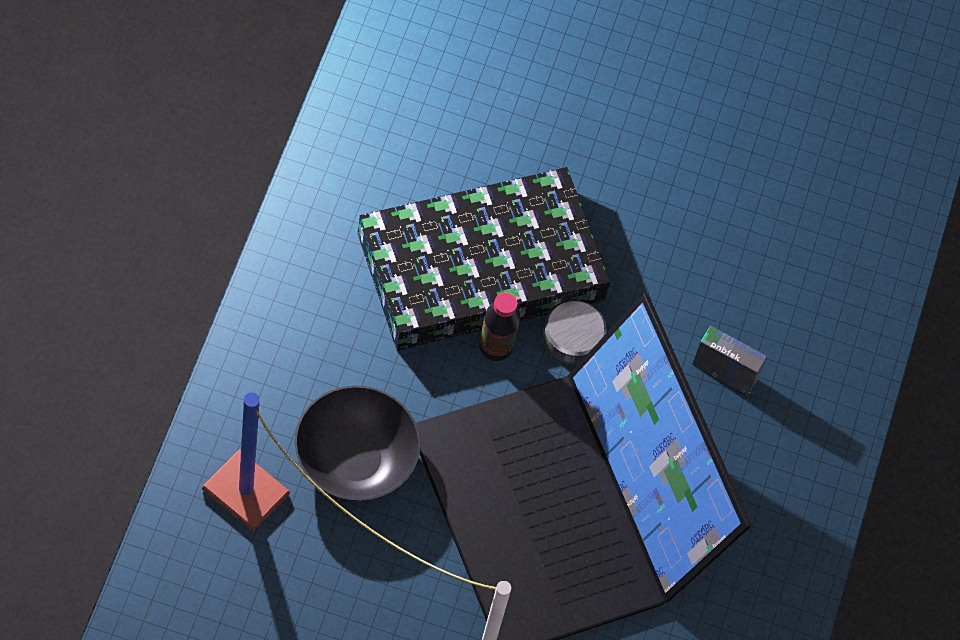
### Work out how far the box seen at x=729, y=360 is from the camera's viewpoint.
3.90 m.

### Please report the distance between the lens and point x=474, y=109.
4.11 m.

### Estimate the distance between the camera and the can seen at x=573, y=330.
3.93 m.

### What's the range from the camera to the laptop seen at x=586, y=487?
3.85 m.

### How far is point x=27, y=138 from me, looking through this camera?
4.95 m.

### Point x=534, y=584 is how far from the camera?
3.78 m.

